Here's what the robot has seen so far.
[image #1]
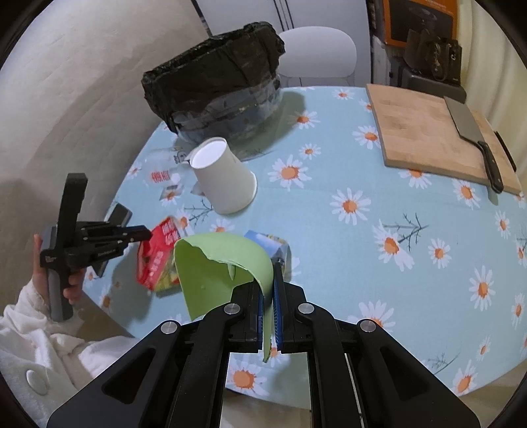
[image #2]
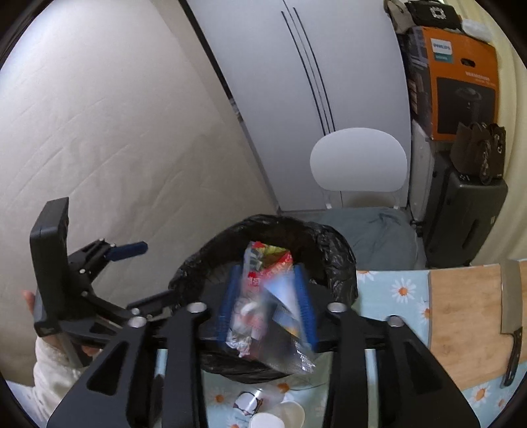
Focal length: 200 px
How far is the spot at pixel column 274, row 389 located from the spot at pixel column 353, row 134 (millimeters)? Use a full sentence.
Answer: Going straight from the spot at pixel column 274, row 389 to the spot at pixel column 353, row 134 covers 830 mm.
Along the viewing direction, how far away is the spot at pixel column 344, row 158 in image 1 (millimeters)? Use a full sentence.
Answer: Measured from the camera, the spot at pixel column 344, row 158 in image 1 is 285 mm away.
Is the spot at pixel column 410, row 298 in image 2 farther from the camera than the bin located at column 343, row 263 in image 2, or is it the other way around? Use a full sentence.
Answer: Between the bin located at column 343, row 263 in image 2 and the spot at pixel column 410, row 298 in image 2, the one that lies farther from the camera is the spot at pixel column 410, row 298 in image 2.
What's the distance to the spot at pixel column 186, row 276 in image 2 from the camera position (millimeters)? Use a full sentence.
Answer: Seen from the camera, the spot at pixel column 186, row 276 in image 2 lies at a depth of 300 mm.
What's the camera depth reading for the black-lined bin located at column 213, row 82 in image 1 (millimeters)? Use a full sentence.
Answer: The range from the camera to the black-lined bin located at column 213, row 82 in image 1 is 224 mm.
